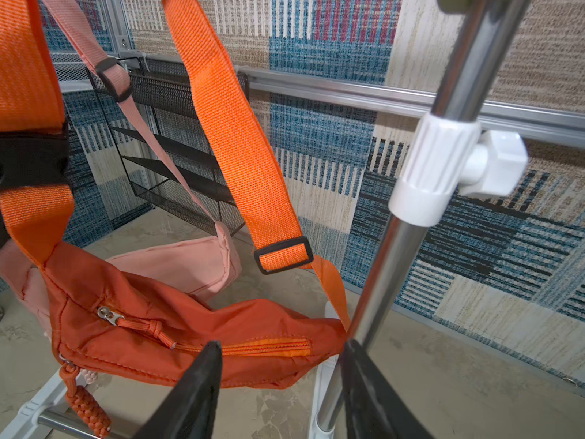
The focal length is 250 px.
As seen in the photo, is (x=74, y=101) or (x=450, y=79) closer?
(x=450, y=79)

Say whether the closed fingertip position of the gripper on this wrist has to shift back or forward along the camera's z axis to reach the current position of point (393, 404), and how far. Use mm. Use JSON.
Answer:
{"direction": "back", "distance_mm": 29}

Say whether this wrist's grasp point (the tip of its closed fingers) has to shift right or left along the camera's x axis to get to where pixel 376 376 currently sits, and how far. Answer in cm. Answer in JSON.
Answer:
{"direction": "right", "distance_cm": 2.9}

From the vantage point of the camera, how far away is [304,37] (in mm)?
416

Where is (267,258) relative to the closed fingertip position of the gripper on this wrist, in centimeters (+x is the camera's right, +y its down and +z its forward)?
(-1.7, -2.1, 10.4)

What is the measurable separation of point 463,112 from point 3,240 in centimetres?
38.8

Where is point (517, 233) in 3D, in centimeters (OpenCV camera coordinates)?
(36.1, 2.0, 41.4)

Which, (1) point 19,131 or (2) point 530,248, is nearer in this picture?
(1) point 19,131

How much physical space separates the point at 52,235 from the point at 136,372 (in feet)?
0.414

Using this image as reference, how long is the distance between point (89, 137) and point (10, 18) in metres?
0.643

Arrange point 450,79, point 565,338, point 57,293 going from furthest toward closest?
1. point 565,338
2. point 57,293
3. point 450,79

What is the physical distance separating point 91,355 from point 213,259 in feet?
0.656

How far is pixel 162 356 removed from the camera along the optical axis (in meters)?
0.215

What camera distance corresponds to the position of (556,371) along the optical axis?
474mm

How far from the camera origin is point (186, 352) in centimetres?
23.0

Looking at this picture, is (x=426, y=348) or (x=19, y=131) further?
(x=426, y=348)

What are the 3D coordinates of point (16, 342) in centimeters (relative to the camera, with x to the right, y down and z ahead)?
(-49.3, 20.4, 41.7)

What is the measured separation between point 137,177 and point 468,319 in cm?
92.0

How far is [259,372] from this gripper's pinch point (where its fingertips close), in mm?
173

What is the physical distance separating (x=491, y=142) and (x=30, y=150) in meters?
0.265

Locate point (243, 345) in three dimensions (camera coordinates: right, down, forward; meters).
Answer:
(-0.050, 0.117, 0.246)

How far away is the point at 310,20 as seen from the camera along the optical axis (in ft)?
1.307

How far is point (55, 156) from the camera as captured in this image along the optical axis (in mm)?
162

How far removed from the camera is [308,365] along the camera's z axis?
0.257 metres

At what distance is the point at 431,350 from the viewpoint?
18.64 inches

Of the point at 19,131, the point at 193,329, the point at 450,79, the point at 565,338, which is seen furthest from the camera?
the point at 565,338

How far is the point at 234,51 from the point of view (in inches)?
19.04
